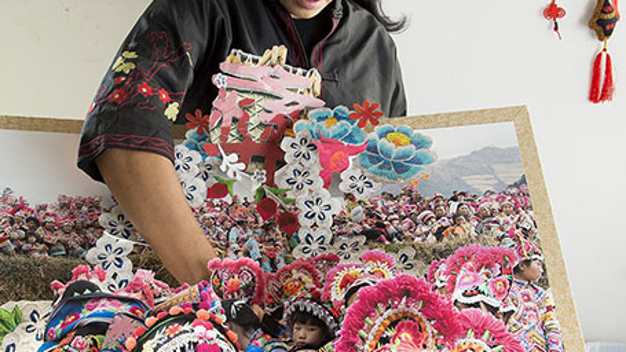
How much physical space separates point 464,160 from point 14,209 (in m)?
0.65

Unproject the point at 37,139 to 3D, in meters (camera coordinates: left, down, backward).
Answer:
(0.41, -0.05, -1.05)

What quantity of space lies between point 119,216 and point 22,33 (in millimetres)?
720

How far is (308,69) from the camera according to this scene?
1.16 metres

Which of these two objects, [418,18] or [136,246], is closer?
[136,246]

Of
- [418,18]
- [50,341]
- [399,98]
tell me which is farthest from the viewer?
[418,18]

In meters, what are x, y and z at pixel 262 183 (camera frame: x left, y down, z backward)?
(0.07, 0.01, -1.05)

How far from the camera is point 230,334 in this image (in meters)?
0.84

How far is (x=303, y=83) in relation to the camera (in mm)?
1110

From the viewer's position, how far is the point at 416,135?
3.53 feet

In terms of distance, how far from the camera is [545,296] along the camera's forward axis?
3.28 ft

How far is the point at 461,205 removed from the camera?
3.41ft

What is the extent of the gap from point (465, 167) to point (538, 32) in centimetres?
74

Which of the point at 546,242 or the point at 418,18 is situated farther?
the point at 418,18

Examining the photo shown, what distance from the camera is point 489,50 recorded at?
1.66 m

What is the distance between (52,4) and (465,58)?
921mm

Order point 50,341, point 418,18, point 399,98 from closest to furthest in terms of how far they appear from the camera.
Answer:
point 50,341, point 399,98, point 418,18

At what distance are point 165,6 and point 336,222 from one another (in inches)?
16.2

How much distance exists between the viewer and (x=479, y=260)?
100 cm

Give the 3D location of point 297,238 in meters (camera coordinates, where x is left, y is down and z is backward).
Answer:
(0.02, 0.09, -1.03)

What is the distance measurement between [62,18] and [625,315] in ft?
5.00

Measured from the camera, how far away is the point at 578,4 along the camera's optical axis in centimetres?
165

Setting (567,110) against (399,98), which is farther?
(567,110)
